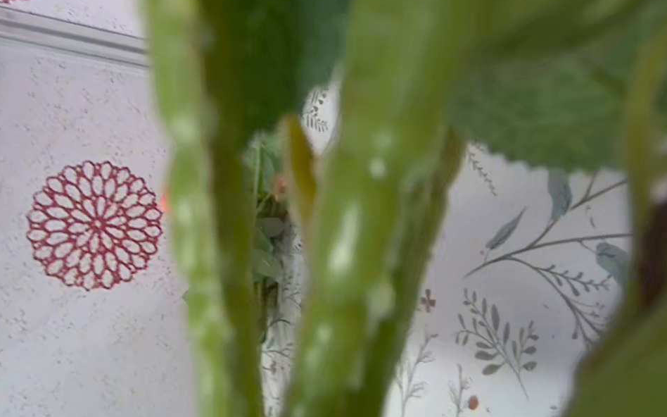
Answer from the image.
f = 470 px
- 3D distance between the point at (520, 353) and the point at (132, 36): 26.2 inches
- the point at (145, 113) depth estimate: 28.1 inches
- farther target (the point at (9, 208), the point at (540, 278)): The point at (9, 208)
